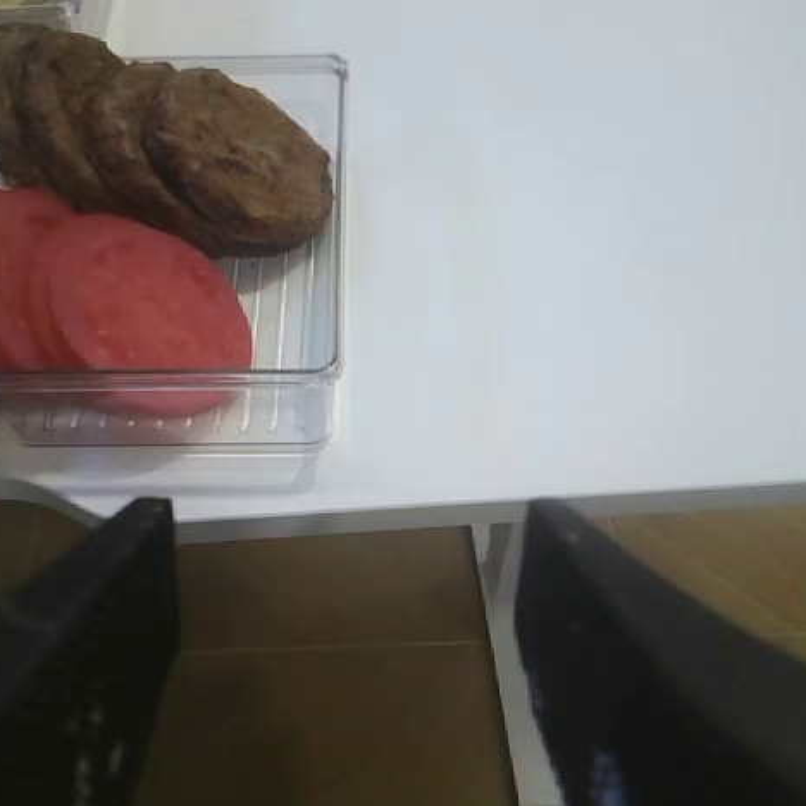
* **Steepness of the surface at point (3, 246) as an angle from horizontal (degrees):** 53°
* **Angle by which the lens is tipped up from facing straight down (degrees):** 36°
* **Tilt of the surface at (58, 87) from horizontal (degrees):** 52°
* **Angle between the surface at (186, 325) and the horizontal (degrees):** 36°
